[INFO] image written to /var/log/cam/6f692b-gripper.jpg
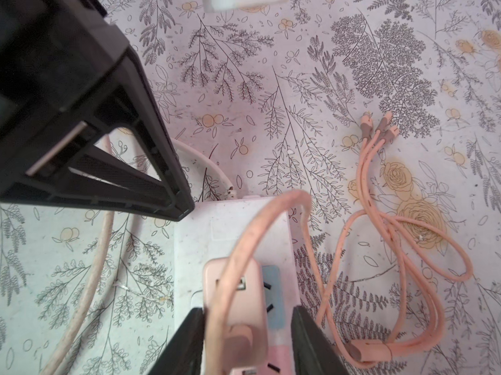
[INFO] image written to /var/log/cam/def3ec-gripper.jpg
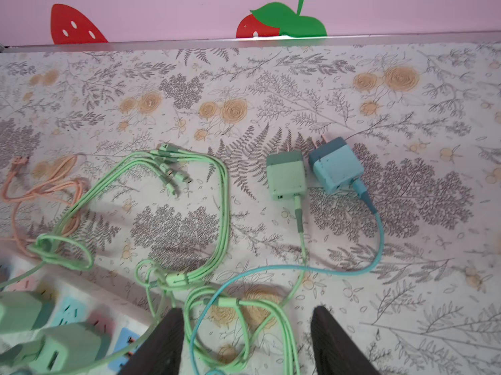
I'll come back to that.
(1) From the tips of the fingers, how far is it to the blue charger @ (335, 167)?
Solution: approx. 0.185 m
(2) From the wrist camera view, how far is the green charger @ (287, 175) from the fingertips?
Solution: approx. 0.170 m
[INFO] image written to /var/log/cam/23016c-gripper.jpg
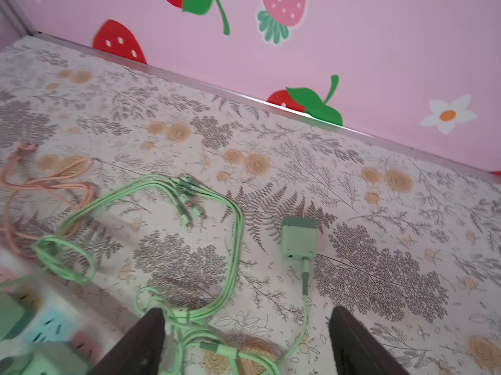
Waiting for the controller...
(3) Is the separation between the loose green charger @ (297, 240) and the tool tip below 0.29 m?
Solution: yes
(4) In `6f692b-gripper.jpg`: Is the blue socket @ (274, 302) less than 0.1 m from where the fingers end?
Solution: yes
